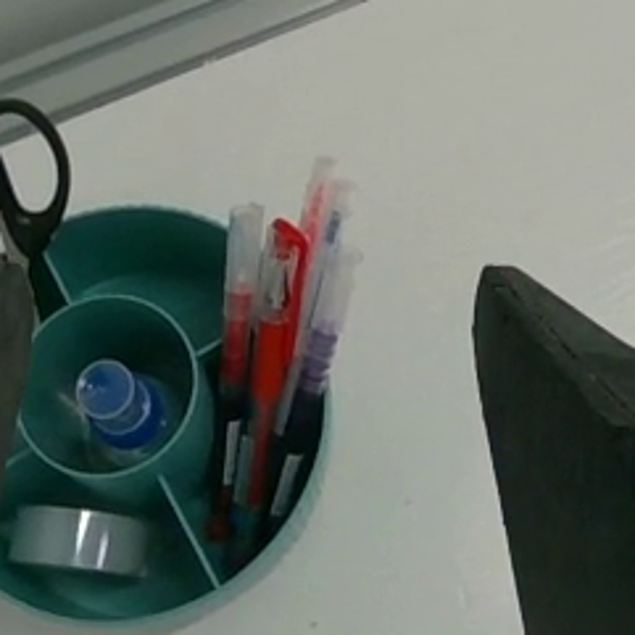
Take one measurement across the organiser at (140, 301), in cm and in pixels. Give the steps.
Real span ~ 14.8 cm
Edges: (138, 616), (205, 216)
Span in pixels = sqrt((205 - 138)**2 + (616 - 216)**2) = 406 px
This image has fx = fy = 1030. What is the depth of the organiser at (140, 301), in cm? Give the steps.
Depth = focal length * real span / span in pixels = 1030 * 14.8 / 406 = 37.5 cm
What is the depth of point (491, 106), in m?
0.506
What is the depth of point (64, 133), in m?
0.516
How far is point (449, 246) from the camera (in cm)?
47.7
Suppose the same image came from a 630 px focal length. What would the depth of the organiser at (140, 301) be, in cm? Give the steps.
Depth = focal length * real span / span in pixels = 630 * 14.8 / 406 = 23.0 cm
